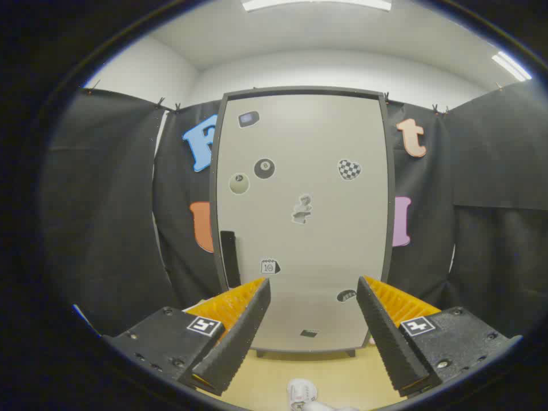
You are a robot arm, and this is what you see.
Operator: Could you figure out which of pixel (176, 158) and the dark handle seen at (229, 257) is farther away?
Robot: pixel (176, 158)
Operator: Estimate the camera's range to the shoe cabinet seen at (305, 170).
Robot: about 36 centimetres
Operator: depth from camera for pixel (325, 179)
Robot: about 36 centimetres
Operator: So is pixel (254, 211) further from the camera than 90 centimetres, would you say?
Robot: no
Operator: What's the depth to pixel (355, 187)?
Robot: about 35 centimetres
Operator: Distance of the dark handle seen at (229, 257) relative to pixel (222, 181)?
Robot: about 19 centimetres
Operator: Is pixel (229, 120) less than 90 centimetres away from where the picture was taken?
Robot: yes
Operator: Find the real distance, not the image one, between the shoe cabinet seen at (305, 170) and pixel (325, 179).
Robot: about 4 centimetres
